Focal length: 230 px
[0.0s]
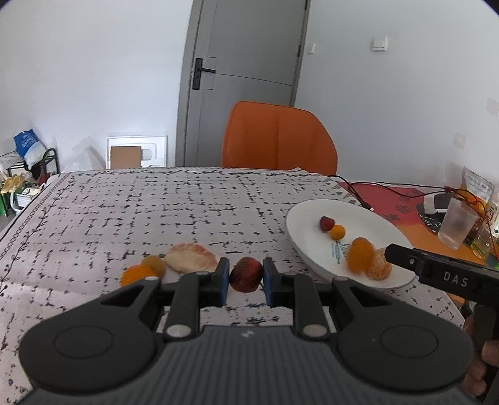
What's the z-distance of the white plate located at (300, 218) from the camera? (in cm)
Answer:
I'd estimate 33.4 centimeters.
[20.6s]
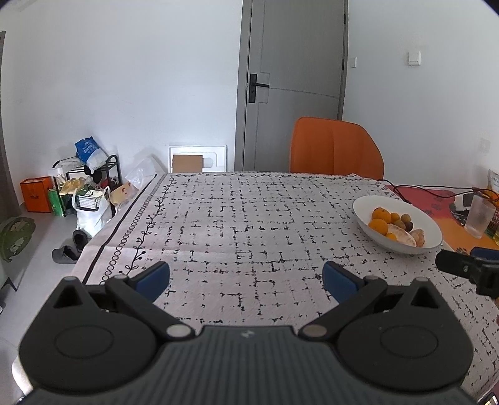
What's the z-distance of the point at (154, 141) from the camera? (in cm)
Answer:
About 171.6 centimeters.
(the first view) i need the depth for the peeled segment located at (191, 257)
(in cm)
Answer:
Depth: 25.0 centimeters.
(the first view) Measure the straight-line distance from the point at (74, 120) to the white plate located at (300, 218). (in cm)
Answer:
178.0 centimeters or so.
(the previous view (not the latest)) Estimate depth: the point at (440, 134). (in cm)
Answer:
Roughly 62.2 centimeters from the viewpoint.
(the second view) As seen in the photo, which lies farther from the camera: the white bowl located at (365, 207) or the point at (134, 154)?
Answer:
The point at (134, 154) is the more distant one.
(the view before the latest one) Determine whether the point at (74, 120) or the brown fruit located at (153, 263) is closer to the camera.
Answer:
The closer one is the brown fruit located at (153, 263).
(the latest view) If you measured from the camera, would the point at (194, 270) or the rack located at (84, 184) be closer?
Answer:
The point at (194, 270), by the look of it.
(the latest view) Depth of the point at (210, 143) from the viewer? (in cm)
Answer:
177.7 centimeters or so.
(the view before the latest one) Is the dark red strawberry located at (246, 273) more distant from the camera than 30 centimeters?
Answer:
no
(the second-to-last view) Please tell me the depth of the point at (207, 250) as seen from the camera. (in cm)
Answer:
Maybe 26.0 centimeters.
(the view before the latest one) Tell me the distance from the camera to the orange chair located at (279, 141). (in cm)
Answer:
The camera is 84.6 centimeters from the orange chair located at (279, 141).
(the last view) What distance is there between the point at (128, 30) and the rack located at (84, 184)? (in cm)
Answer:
Just about 132.1 centimeters.
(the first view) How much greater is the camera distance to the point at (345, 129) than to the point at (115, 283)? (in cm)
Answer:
About 97.4 centimeters.
